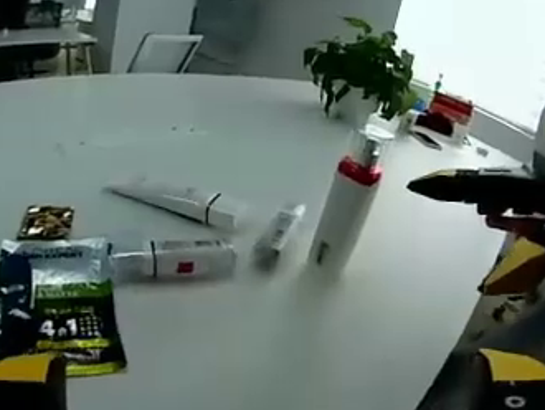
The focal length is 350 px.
real distance the surface at (9, 184) to the surface at (263, 123): 60.0 centimetres
the surface at (255, 357) depth: 26.6 centimetres
measured depth of the surface at (9, 184): 37.5 centimetres
d(the surface at (255, 357), the surface at (364, 58)): 94.5 centimetres
lens-to-surface at (263, 123) distance: 84.1 centimetres
the surface at (278, 301) camera depth: 32.9 centimetres
the surface at (364, 58) farther than the surface at (174, 227) by: 56.9 centimetres
true distance the surface at (278, 301) to the surface at (479, 248): 40.3 centimetres
